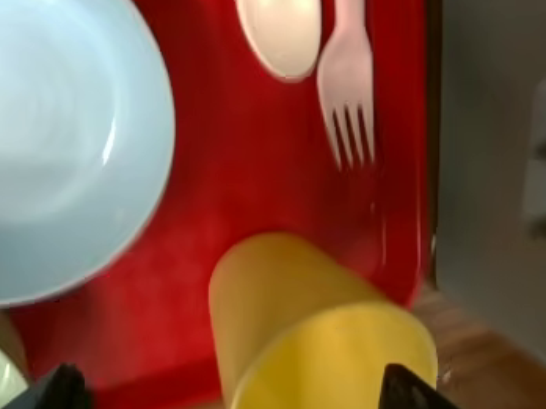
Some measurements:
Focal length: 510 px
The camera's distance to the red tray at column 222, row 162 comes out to 215 millimeters.
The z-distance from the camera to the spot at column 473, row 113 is 225 millimeters.
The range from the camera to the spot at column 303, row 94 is 215 millimeters.
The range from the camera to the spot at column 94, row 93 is 185 millimeters.
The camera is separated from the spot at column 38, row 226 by 188 millimeters.
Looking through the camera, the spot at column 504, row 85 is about 206 millimeters away.
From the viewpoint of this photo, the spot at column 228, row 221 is 226 millimeters away.
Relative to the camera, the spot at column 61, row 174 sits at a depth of 192 millimeters.
